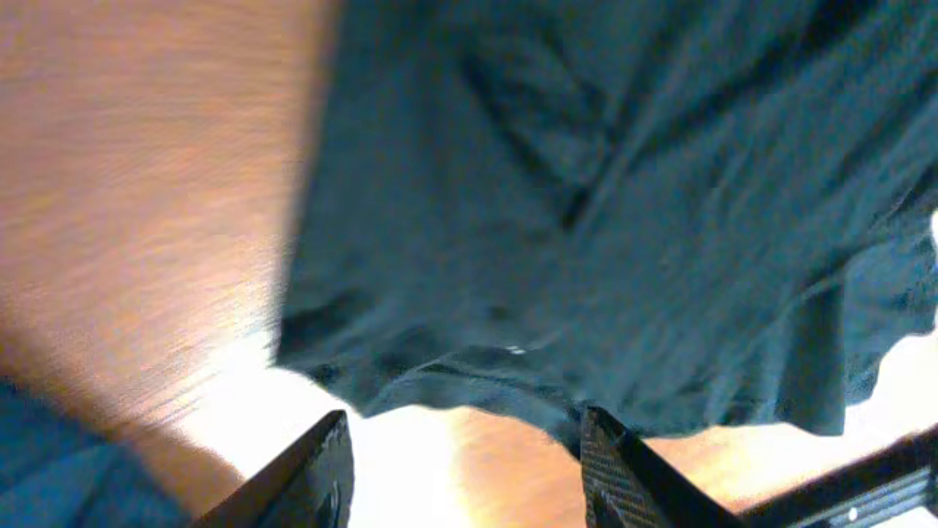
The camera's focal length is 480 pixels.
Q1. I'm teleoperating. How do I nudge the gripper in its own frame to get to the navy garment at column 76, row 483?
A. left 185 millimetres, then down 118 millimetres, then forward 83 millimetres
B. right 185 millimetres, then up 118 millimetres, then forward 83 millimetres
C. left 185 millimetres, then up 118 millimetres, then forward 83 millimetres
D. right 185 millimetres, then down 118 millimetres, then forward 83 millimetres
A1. A.

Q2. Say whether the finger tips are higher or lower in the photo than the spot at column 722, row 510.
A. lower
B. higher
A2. B.

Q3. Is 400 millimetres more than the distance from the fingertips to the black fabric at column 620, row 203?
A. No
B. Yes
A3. B.

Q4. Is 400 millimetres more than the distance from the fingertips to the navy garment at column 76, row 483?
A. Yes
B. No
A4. A.

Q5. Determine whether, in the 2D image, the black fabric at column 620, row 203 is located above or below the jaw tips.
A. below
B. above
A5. B.

